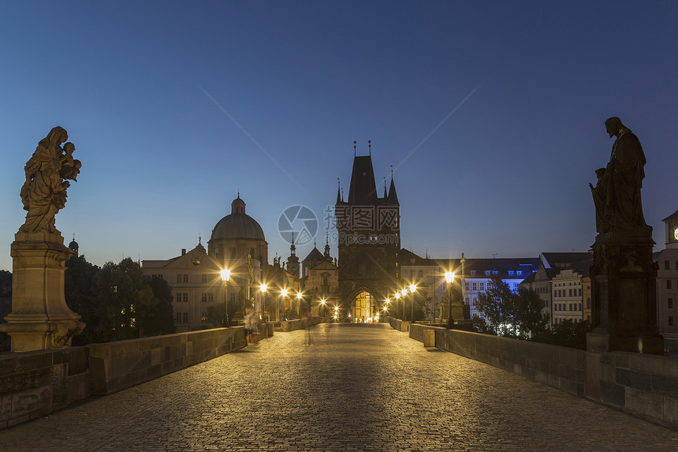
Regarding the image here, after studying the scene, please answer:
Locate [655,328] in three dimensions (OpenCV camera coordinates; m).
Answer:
(4.74, 1.54, 9.59)

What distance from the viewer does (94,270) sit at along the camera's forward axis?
7181cm

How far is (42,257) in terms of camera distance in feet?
32.6

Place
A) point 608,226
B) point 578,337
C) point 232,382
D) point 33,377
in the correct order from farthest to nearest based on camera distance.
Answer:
point 578,337, point 232,382, point 608,226, point 33,377

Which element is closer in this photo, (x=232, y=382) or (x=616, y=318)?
(x=616, y=318)

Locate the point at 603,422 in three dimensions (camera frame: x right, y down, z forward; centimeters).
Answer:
(329, 244, 796)

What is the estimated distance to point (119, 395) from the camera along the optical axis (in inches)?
405

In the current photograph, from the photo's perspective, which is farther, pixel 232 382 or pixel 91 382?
pixel 232 382

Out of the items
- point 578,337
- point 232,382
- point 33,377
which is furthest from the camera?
point 578,337

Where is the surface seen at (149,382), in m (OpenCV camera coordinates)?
(-3.59, 2.97, 12.11)

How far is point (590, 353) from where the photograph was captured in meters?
9.65

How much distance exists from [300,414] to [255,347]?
50.2 feet

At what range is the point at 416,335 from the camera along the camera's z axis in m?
29.6

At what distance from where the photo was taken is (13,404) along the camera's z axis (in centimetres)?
775

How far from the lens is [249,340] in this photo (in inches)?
979

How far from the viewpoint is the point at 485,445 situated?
6.79 metres

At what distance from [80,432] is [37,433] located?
0.47 meters

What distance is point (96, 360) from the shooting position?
1025cm

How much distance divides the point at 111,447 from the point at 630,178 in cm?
813

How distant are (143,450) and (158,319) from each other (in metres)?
76.1

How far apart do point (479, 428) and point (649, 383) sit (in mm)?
2289

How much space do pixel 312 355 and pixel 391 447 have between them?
12688 millimetres
